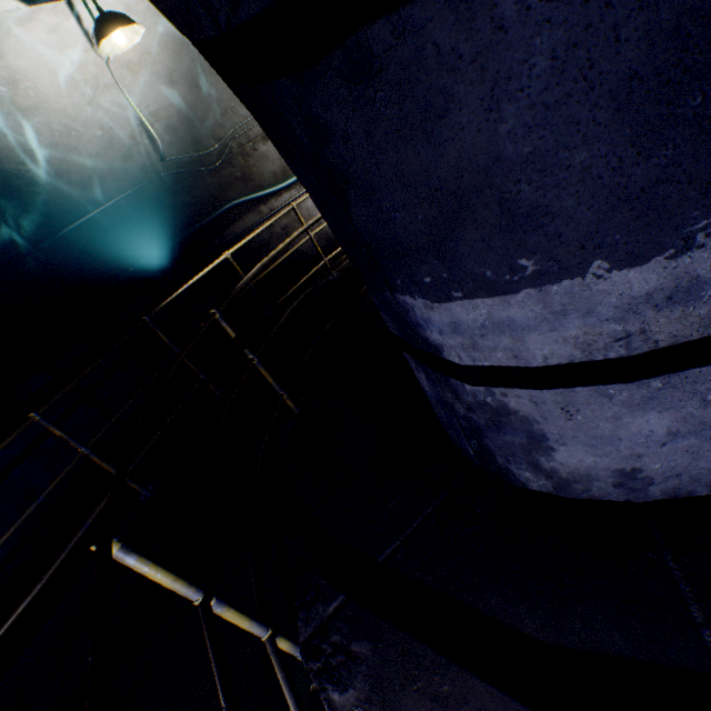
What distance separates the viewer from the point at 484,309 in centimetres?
121

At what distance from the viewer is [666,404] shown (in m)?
1.26

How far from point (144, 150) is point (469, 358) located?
5.64m

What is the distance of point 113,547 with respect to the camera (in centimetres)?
122

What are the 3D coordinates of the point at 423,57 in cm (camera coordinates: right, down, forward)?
(15, -64, 76)

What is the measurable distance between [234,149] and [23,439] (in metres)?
5.05

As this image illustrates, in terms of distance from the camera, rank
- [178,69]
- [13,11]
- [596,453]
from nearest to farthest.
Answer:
1. [596,453]
2. [13,11]
3. [178,69]

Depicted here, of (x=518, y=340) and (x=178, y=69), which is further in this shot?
(x=178, y=69)

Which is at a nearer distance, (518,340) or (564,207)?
(564,207)

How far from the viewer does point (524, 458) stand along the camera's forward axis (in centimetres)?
173

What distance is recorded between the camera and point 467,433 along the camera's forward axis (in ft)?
6.41

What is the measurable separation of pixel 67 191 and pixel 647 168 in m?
5.73

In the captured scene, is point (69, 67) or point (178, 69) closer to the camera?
point (69, 67)

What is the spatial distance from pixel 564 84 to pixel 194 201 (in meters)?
6.06

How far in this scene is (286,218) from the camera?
22.1 feet

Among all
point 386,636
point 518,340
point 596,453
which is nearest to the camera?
point 518,340

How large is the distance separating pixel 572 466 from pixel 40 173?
581cm

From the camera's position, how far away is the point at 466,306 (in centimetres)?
123

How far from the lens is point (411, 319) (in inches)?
59.4

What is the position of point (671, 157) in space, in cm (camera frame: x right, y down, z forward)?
(70, -44, 78)

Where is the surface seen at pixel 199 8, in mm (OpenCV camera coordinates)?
(-418, -929, 952)

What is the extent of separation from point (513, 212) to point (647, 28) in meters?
0.38

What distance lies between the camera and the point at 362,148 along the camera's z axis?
975 mm
